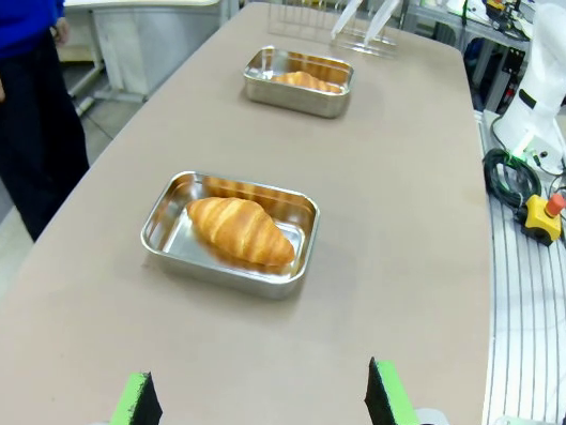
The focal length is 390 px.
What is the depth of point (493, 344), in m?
0.547
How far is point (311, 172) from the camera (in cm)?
54.8
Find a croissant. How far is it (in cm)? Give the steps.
Pixel: (235, 225)
Endpoints: (191, 202), (293, 253)
Apparent size = √((293 - 191)² + (253 - 202)²) = 114 px
Physical size ≈ 14.0 cm
Depth = focal length · physical size / apparent size = 390 · 14.0 / 114 = 47.9 cm
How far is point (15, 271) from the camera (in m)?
1.492
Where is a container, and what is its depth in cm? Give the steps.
Pixel: (171, 240)
Endpoints: (216, 283), (241, 181)
Apparent size = √((241 - 216)² + (283 - 181)²) = 105 px
Physical size ≈ 12.9 cm
Depth = focal length · physical size / apparent size = 390 · 12.9 / 105 = 47.9 cm
